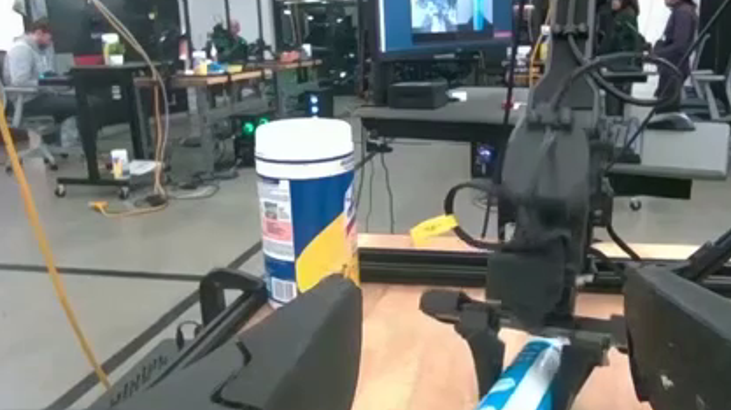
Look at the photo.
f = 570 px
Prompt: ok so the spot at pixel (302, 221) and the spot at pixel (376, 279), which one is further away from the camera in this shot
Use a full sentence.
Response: Of the spot at pixel (302, 221) and the spot at pixel (376, 279), the camera is farther from the spot at pixel (376, 279).

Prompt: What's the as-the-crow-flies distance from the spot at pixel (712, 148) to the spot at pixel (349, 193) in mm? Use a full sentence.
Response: Taking depth into account, the spot at pixel (712, 148) and the spot at pixel (349, 193) are 899mm apart.

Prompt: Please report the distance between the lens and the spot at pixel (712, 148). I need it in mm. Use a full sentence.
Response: From the viewpoint of this photo, the spot at pixel (712, 148) is 1116mm away.

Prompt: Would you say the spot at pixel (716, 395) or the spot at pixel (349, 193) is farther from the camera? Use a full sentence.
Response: In terms of distance to the camera, between the spot at pixel (716, 395) and the spot at pixel (349, 193) the larger belongs to the spot at pixel (349, 193).

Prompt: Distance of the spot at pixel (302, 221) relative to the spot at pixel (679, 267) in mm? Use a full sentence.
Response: The direct distance between the spot at pixel (679, 267) and the spot at pixel (302, 221) works out to 441mm.

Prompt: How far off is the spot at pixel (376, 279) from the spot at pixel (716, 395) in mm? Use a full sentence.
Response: The spot at pixel (716, 395) and the spot at pixel (376, 279) are 666mm apart.

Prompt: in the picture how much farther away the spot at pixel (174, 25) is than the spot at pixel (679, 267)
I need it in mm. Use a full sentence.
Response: With the spot at pixel (679, 267) set to zero depth, the spot at pixel (174, 25) sits at 4066mm.

